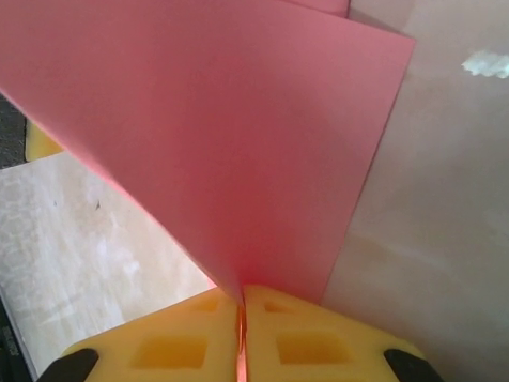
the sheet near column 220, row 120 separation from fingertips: 1.7 inches
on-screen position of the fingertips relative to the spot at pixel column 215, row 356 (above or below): above
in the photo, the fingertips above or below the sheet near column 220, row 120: below
